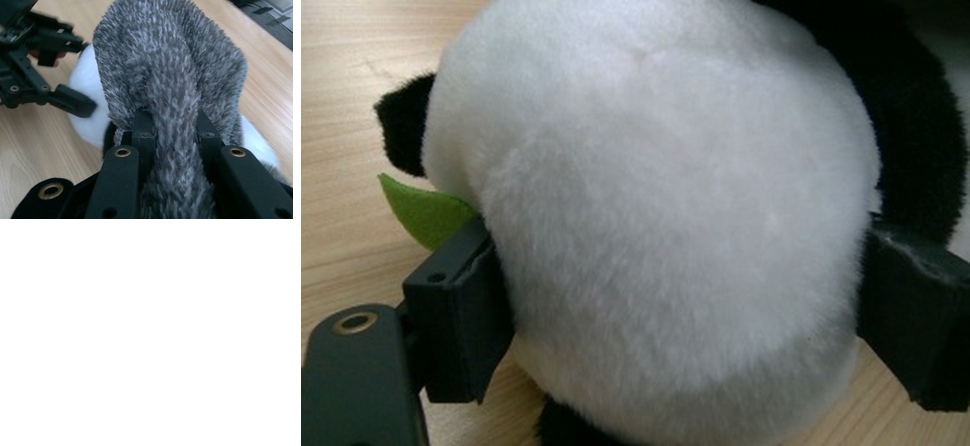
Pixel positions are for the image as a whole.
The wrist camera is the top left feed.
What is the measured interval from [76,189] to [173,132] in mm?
40

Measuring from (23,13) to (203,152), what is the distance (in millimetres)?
199

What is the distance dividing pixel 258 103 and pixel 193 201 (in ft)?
0.922

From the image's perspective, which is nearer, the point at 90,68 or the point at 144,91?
the point at 144,91

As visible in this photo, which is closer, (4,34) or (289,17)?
(4,34)

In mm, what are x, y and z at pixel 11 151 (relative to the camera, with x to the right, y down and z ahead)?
(-169, 53, 252)

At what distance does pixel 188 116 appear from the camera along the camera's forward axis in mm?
83

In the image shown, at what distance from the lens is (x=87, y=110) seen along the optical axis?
7.66 inches

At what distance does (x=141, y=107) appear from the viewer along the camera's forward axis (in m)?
0.097

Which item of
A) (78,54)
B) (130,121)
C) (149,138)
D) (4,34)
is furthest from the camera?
(78,54)

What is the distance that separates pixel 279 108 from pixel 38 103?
32.3cm

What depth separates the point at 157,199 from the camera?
72mm

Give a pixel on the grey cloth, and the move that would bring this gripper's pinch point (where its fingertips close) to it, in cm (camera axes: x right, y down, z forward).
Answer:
(168, 59), offset (-0.1, -3.1, -1.6)

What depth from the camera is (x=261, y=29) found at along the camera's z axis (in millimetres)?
378

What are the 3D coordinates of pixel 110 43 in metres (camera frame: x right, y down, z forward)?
(-0.023, -0.042, 0.126)

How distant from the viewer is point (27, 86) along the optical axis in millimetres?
175

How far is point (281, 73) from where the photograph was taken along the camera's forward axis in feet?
1.080

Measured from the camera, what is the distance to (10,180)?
236mm
